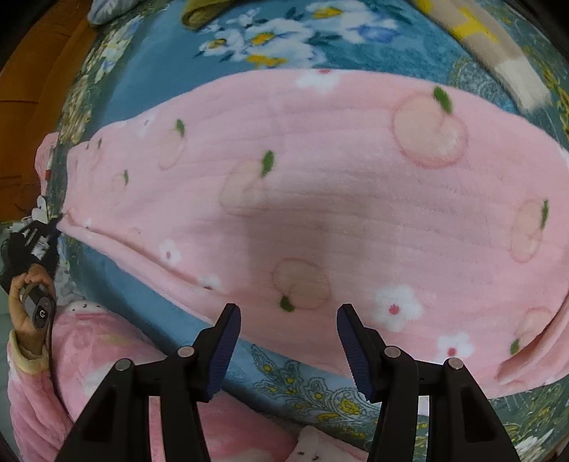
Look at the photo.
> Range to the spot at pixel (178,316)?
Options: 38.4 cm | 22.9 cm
22.9 cm
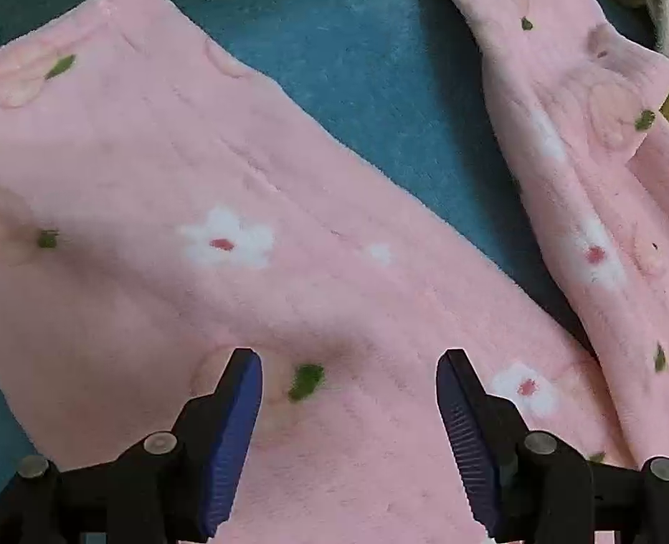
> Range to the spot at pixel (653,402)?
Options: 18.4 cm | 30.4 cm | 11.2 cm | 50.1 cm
18.4 cm
